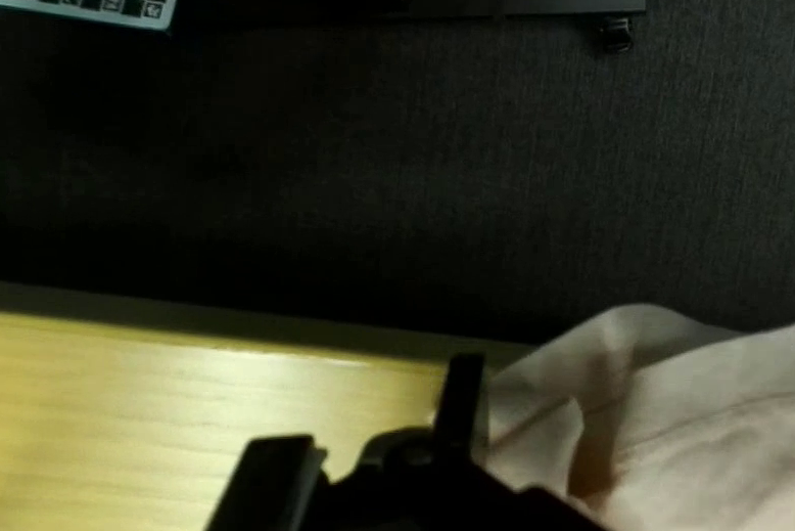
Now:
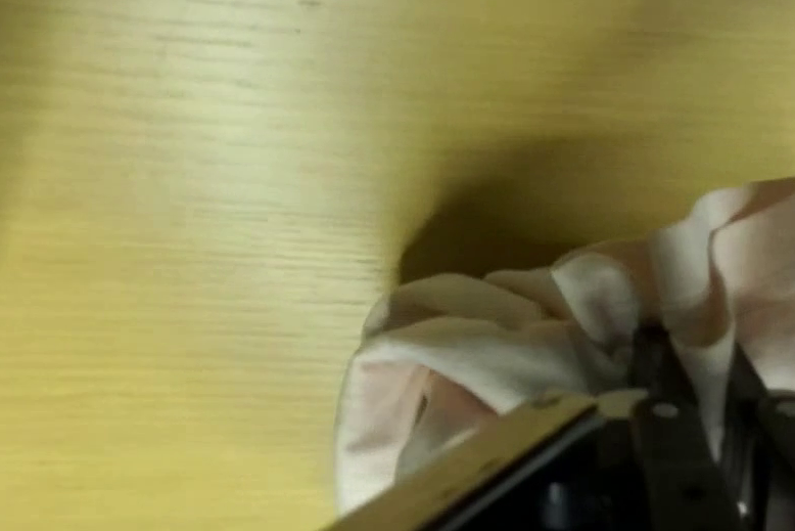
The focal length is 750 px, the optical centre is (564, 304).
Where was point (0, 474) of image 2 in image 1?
out of view
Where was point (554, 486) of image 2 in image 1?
on the gripper
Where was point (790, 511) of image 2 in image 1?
on the gripper
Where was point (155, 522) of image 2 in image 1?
out of view
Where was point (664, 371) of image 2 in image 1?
on the gripper
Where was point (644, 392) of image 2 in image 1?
on the gripper
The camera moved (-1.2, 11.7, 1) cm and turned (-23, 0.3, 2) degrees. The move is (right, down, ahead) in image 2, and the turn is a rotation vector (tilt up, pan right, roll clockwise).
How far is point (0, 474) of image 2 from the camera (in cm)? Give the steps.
Same point in image 1: out of view, so can't triangulate
Depth by eye ≈ 31.1 cm
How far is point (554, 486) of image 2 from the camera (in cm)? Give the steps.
Same point in image 1: it moves with the camera, so can't triangulate
Depth by eye ≈ 11.6 cm
